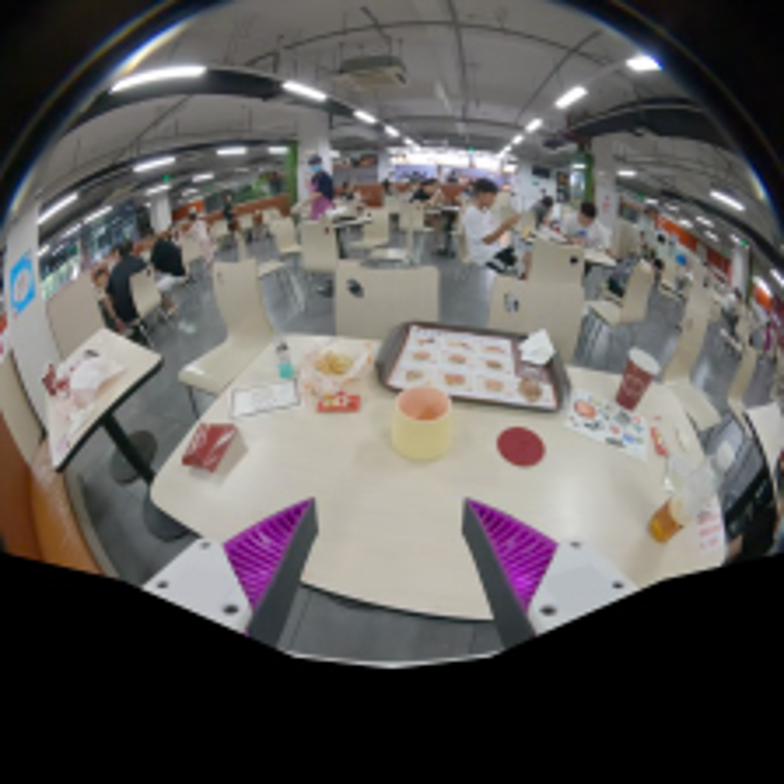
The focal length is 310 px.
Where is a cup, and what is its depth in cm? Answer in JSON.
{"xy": [411, 425], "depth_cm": 44.2}
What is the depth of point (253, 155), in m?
5.226
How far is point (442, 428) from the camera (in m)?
0.452
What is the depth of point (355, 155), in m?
6.089
